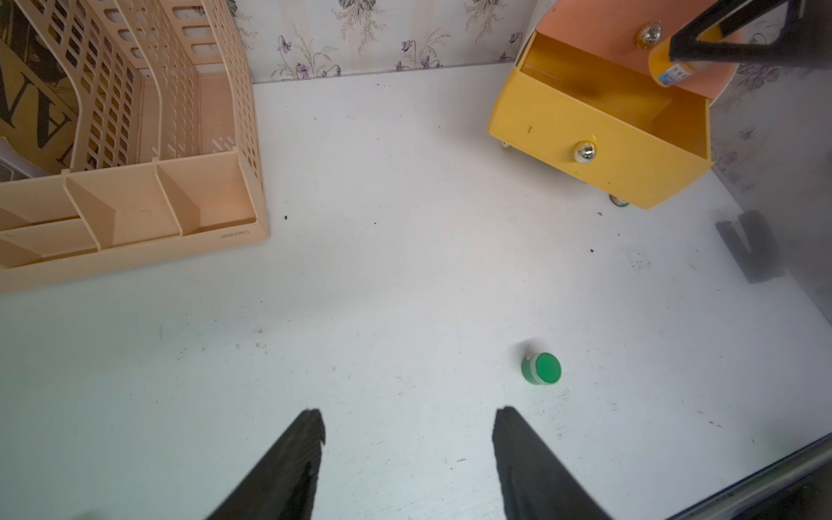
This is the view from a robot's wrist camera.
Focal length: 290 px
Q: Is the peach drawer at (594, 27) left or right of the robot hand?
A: right
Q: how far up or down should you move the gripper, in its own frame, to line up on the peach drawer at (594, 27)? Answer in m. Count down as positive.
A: -0.153
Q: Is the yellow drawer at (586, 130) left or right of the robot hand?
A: right
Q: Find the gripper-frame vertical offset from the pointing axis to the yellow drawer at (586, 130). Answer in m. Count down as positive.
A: -0.059
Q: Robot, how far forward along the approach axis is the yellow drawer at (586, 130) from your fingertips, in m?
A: 0.278
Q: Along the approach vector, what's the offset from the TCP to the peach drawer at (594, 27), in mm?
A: 327
